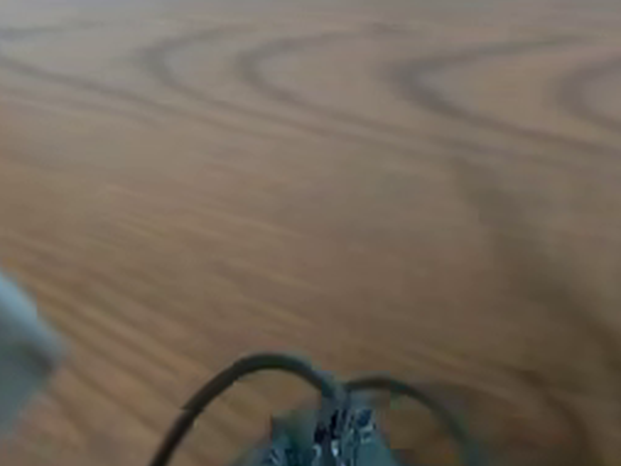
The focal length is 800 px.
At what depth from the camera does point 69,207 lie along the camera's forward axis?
469 millimetres

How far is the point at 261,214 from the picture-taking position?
404 millimetres

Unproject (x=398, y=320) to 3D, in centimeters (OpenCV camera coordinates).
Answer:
(3.7, 3.6, 33.3)

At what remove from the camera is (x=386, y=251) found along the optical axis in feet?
1.180

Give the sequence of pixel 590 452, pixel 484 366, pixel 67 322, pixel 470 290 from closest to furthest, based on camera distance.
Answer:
pixel 590 452
pixel 484 366
pixel 470 290
pixel 67 322

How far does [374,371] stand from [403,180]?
4.11 inches

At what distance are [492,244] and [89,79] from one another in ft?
1.105

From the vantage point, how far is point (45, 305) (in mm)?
419

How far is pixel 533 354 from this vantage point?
11.87 inches

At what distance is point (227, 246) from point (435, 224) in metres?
0.106

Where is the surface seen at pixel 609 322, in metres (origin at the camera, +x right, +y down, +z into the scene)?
(0.112, 0.033, 0.299)

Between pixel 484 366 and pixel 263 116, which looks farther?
pixel 263 116

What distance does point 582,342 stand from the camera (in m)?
0.298

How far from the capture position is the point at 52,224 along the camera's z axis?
0.464m

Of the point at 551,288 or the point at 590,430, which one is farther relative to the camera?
the point at 551,288

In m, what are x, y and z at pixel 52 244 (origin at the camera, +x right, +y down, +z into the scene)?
(-0.147, 0.006, 0.452)

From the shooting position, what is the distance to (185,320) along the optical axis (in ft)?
1.235

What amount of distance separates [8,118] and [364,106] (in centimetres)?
27.9

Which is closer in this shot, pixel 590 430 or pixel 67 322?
pixel 590 430

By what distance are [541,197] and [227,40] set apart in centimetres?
26.2

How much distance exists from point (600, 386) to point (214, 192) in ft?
0.740

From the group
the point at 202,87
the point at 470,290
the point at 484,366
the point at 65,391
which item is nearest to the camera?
the point at 484,366

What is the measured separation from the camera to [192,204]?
0.429 m
